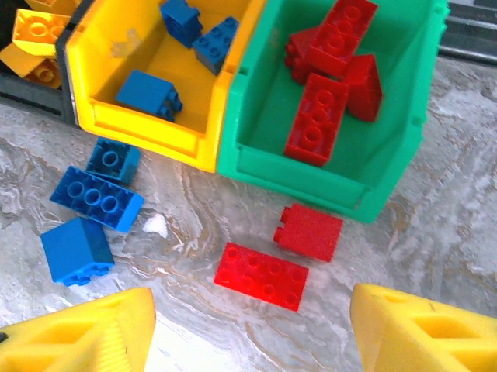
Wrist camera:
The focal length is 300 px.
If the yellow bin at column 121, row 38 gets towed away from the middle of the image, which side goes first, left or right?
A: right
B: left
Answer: B: left
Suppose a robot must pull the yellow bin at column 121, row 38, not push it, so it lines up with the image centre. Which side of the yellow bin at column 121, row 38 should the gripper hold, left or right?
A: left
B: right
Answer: B: right
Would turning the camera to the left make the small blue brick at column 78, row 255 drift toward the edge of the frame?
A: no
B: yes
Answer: A: no
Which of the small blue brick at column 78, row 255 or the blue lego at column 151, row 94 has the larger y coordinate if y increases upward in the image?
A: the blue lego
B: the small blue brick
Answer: A: the blue lego
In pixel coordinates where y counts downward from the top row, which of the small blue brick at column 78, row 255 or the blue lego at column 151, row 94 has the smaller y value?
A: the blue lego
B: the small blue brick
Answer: A: the blue lego
